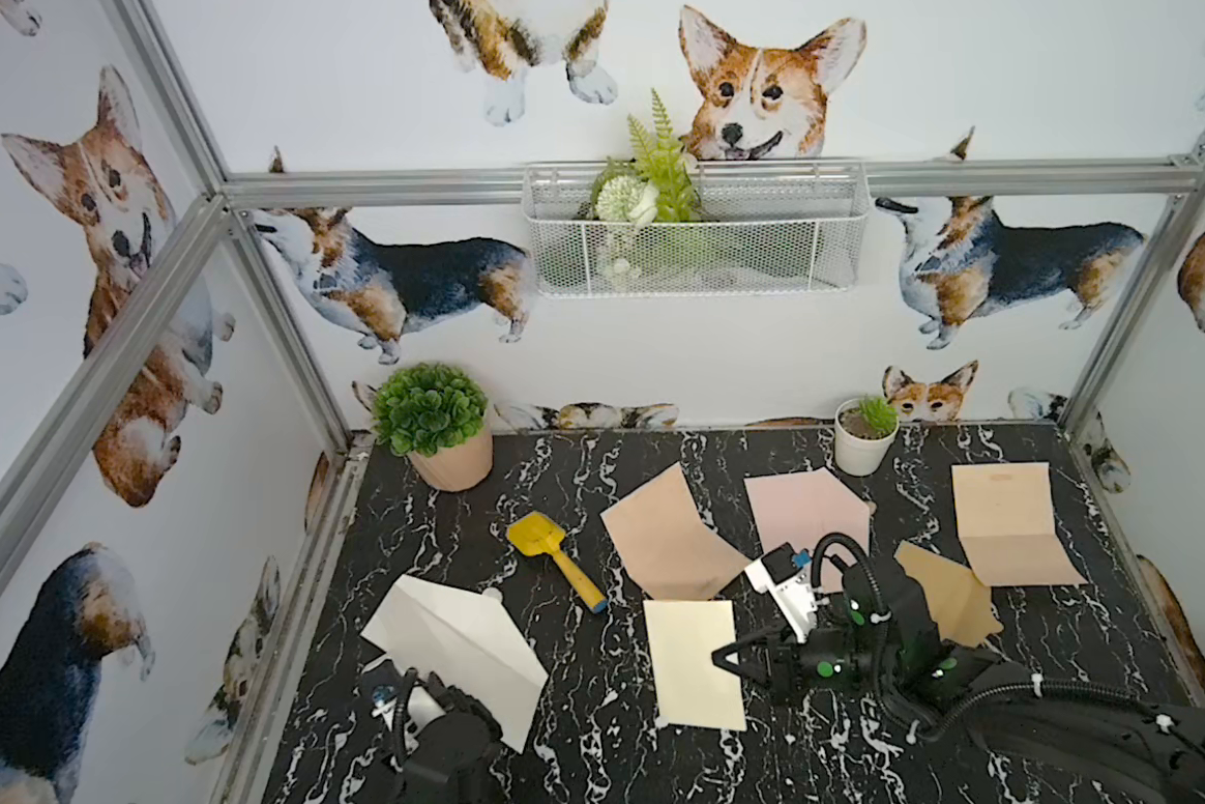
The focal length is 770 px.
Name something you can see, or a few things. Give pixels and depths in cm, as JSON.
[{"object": "green plant in terracotta pot", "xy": [432, 415], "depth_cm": 103.6}, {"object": "small plant in white pot", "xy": [865, 426], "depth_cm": 113.1}, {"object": "yellow toy shovel", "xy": [536, 534], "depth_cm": 108.9}]
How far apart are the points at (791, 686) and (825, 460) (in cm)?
54.9
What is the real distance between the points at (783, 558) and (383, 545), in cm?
63.1
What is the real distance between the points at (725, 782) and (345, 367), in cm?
80.7
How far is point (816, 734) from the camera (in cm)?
92.2
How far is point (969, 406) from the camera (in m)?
1.266
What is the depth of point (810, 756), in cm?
90.2
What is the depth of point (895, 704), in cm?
68.0
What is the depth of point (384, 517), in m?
1.138
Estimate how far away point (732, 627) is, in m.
0.795
